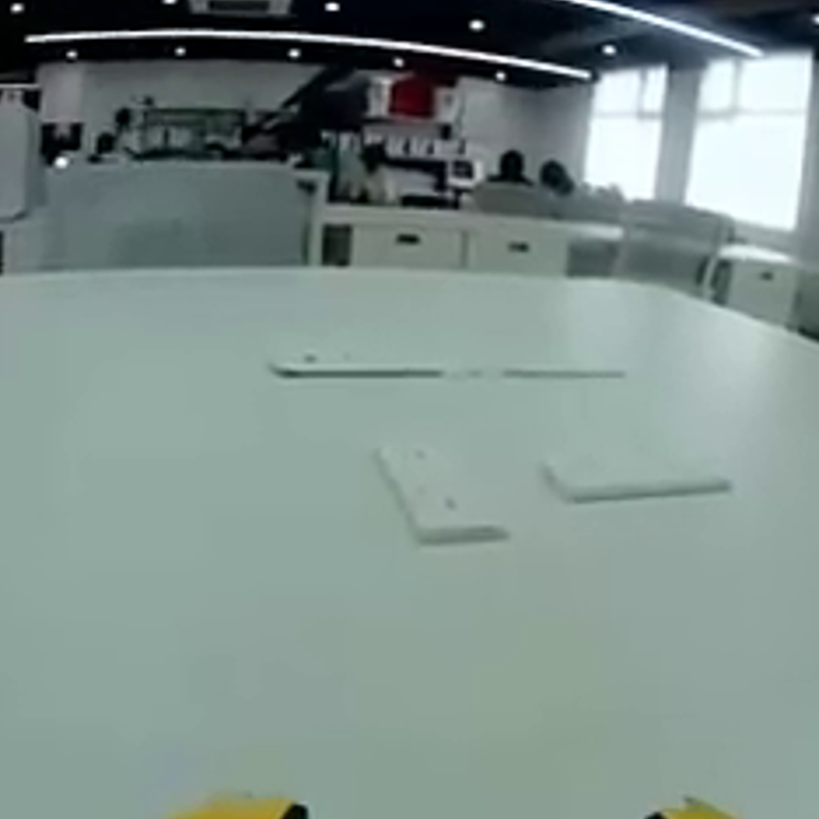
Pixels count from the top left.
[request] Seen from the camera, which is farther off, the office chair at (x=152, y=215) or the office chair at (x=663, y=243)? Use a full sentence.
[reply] From the camera's viewpoint, the farther of the office chair at (x=152, y=215) and the office chair at (x=663, y=243) is the office chair at (x=663, y=243).
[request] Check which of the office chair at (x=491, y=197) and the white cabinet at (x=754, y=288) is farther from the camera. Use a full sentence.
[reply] For the office chair at (x=491, y=197) versus the white cabinet at (x=754, y=288), the deeper object is the office chair.
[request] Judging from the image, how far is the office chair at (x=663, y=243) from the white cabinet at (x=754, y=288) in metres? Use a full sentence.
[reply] The real-world distance between the office chair at (x=663, y=243) and the white cabinet at (x=754, y=288) is approximately 0.646 meters.
